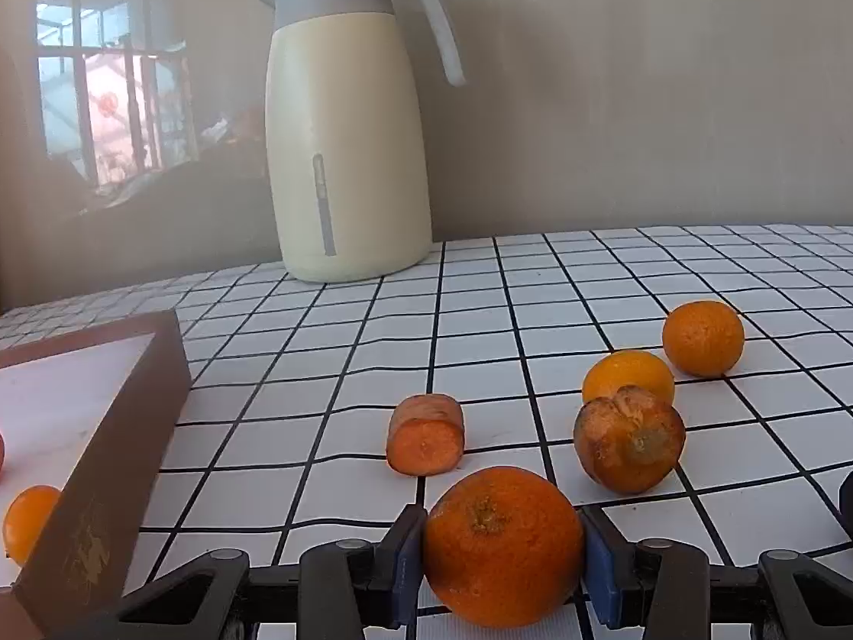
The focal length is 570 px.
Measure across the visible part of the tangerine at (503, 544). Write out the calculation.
True size ≈ 4.0 cm
Edges: (503, 466), (503, 629)
Size in pixels = 629 − 466 = 163 px
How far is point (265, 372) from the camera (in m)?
0.30
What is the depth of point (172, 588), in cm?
7.8
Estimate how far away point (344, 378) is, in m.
0.29
